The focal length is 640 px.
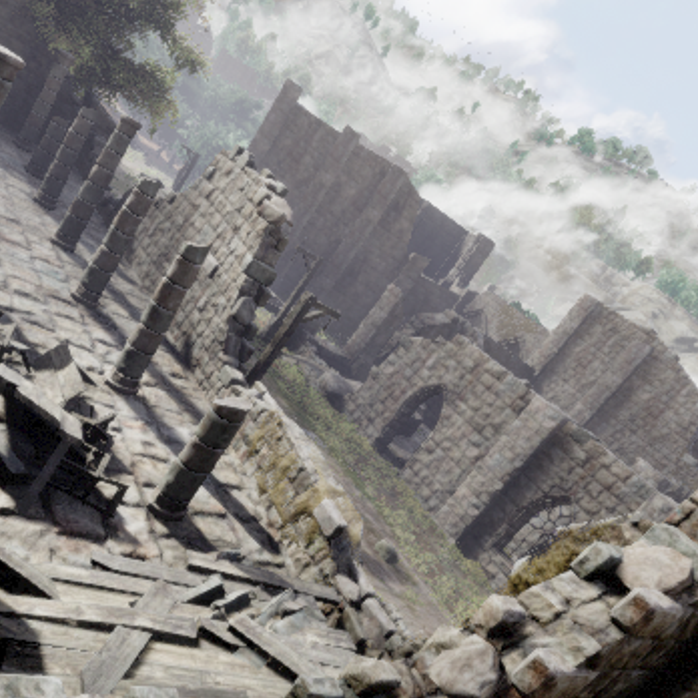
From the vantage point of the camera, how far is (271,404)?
45.1ft

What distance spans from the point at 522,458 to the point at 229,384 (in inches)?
462

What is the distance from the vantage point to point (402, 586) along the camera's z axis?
16.9 metres

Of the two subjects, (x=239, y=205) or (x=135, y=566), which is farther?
(x=239, y=205)

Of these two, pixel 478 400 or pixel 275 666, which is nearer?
pixel 275 666

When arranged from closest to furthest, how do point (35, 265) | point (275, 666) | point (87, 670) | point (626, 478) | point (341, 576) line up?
1. point (87, 670)
2. point (275, 666)
3. point (341, 576)
4. point (35, 265)
5. point (626, 478)

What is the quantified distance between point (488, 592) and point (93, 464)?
1506 cm

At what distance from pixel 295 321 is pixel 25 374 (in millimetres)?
8442

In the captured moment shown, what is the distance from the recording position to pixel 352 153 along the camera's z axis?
4722 cm

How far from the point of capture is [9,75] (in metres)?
12.3

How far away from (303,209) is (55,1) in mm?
22840

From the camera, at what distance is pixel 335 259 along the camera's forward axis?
4879cm

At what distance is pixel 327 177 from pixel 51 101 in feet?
80.2

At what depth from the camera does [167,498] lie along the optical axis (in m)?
9.64

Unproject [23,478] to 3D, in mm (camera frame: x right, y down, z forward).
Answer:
(-4415, 1757, 8272)

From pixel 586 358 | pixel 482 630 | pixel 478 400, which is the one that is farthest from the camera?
pixel 586 358

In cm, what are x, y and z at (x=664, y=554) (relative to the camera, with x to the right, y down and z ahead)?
(289, 191, 596)

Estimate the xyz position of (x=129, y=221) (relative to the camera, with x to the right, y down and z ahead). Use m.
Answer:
(-5.03, -2.85, 14.61)

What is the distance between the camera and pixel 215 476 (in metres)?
11.9

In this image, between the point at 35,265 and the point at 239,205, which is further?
the point at 239,205

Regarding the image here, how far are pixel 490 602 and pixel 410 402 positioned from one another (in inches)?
825

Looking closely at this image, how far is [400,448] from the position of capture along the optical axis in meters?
29.9

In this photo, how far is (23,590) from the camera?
22.2 feet
